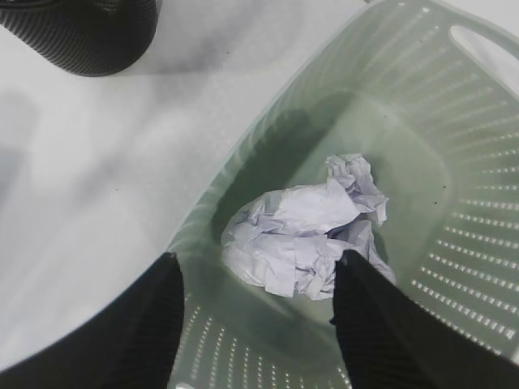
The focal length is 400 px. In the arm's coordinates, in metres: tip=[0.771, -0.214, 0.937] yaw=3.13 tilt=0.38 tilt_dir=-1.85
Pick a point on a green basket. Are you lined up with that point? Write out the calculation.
Green basket: at (454, 106)
Going straight down, the gripper lands at: (231, 205)
Offset right in the picture ≈ 0.129 m
Offset up in the picture ≈ 0.062 m
Picture right, in the arm's axes = (cos(yaw), sin(yaw)) = (cos(3.13), sin(3.13)) = (-1.000, 0.012)
Picture up, in the arm's axes = (-sin(yaw), cos(yaw)) = (-0.012, -1.000)
Move = offset right * picture right + offset up * picture up = 0.129 * (-1.000, 0.012) + 0.062 * (-0.012, -1.000) = (-0.130, -0.060) m
Goal = tip + move = (0.771, -0.214) + (-0.130, -0.060) = (0.641, -0.274) m
Length of the move = sqrt((-0.130)^2 + (-0.060)^2) = 0.143 m
Lined up (within 0.02 m)? 0.143 >= 0.02, so no
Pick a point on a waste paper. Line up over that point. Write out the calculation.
Waste paper: at (300, 235)
Going straight down, the gripper lands at: (231, 205)
Offset right in the picture ≈ 0.036 m
Offset up in the picture ≈ -0.013 m
Picture right, in the arm's axes = (cos(yaw), sin(yaw)) = (cos(3.13), sin(3.13)) = (-1.000, 0.012)
Picture up, in the arm's axes = (-sin(yaw), cos(yaw)) = (-0.012, -1.000)
Move = offset right * picture right + offset up * picture up = 0.036 * (-1.000, 0.012) + (-0.013) * (-0.012, -1.000) = (-0.036, 0.013) m
Goal = tip + move = (0.771, -0.214) + (-0.036, 0.013) = (0.735, -0.201) m
Length of the move = sqrt((-0.036)^2 + 0.013^2) = 0.038 m
Already lined up (within 0.02 m)? 0.038 >= 0.02, so no
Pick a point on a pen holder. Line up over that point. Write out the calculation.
Pen holder: at (90, 33)
Going straight down, the gripper lands at: (231, 205)
Offset right in the picture ≈ -0.070 m
Offset up in the picture ≈ 0.091 m
Picture right, in the arm's axes = (cos(yaw), sin(yaw)) = (cos(3.13), sin(3.13)) = (-1.000, 0.012)
Picture up, in the arm's axes = (-sin(yaw), cos(yaw)) = (-0.012, -1.000)
Move = offset right * picture right + offset up * picture up = -0.070 * (-1.000, 0.012) + 0.091 * (-0.012, -1.000) = (0.069, -0.092) m
Goal = tip + move = (0.771, -0.214) + (0.069, -0.092) = (0.840, -0.306) m
Length of the move = sqrt(0.069^2 + (-0.092)^2) = 0.115 m
Already lined up (within 0.02 m)? 0.115 >= 0.02, so no
